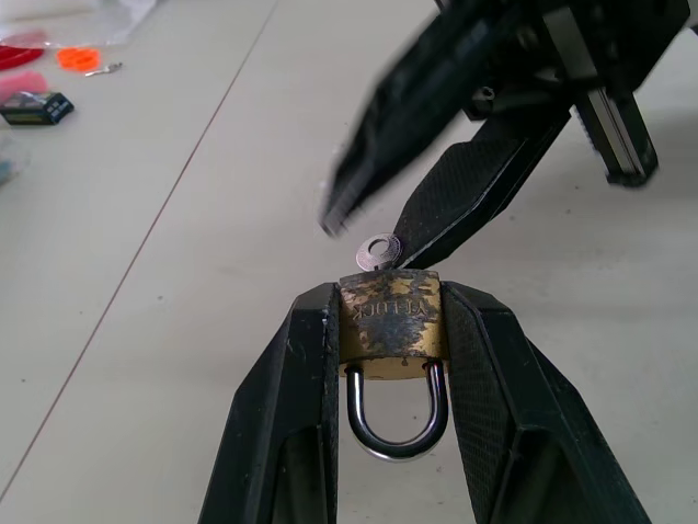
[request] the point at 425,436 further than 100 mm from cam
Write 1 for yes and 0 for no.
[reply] 0
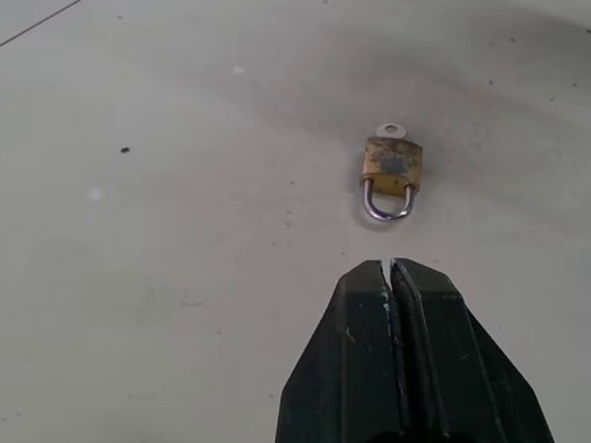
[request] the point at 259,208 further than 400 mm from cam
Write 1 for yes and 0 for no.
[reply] 0
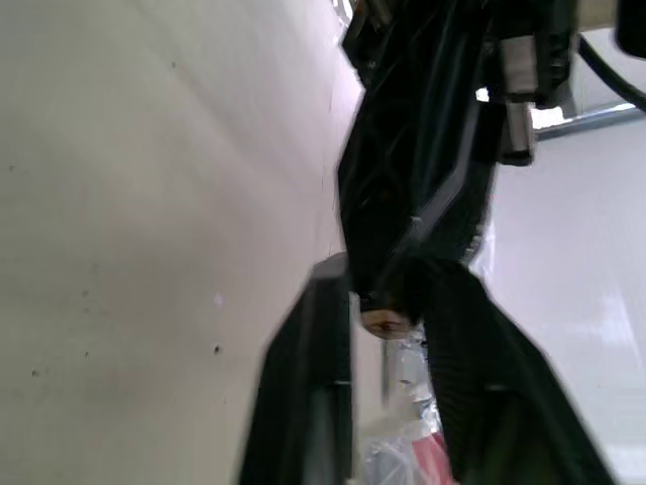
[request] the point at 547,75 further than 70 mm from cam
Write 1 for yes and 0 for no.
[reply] 1
